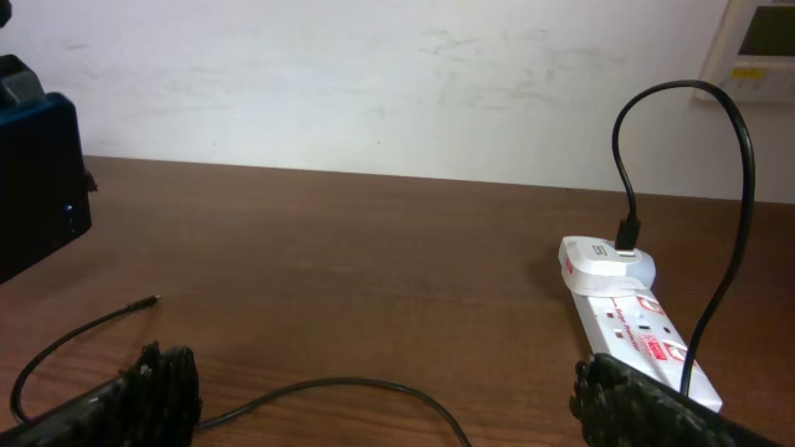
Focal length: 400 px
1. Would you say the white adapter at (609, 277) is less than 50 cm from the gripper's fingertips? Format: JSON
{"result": true}
